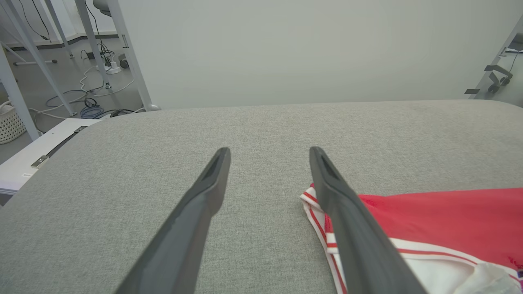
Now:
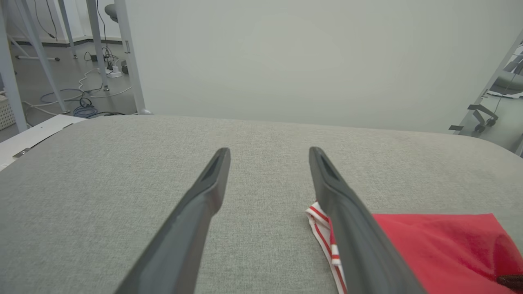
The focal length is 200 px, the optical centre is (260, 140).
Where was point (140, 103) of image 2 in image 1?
[146, 98]
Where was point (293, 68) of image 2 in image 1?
[299, 45]
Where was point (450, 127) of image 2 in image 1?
[466, 91]
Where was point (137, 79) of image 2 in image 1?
[139, 73]
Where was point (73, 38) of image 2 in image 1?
[66, 37]
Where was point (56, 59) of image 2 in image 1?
[53, 61]
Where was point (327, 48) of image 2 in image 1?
[334, 18]
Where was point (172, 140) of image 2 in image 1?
[187, 136]
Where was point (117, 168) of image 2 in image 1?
[138, 171]
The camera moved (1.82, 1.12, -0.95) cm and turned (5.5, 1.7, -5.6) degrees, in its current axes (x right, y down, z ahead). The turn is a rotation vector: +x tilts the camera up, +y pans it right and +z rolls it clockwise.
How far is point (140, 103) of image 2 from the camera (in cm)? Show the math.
Match in image 1: (146, 98)
Lens distortion: small
Corrected for the turn = (146, 98) rotated by (-5.5, -1.7, 5.6) degrees = (144, 106)
Shift in x = 144 - 140 = 4 px, too small to triangulate
Estimated depth ~ 65.2 cm
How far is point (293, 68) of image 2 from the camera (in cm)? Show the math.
Match in image 1: (299, 45)
Lens distortion: small
Corrected for the turn = (299, 45) rotated by (-5.5, -1.7, 5.6) degrees = (299, 72)
Shift in x = 299 - 293 = 6 px, too small to triangulate
Estimated depth ~ 60.7 cm
